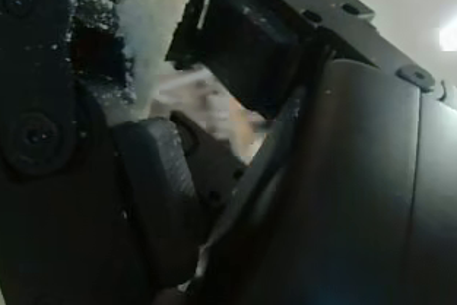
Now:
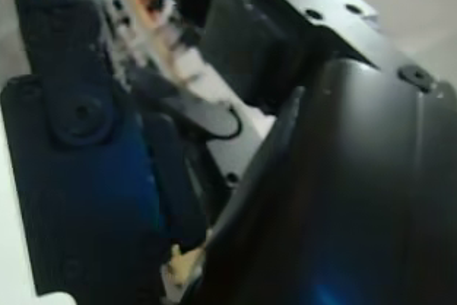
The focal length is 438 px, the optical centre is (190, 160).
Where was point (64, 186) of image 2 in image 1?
moved
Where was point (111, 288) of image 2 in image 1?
on the gripper
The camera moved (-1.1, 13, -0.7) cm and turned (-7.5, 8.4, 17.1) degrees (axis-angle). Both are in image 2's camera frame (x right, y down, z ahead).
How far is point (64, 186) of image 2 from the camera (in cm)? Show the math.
In image 1: it moved, so can't triangulate
Estimated depth ≈ 7.3 cm
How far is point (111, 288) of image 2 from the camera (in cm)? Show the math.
In image 1: it moves with the camera, so can't triangulate
Estimated depth ≈ 7.1 cm
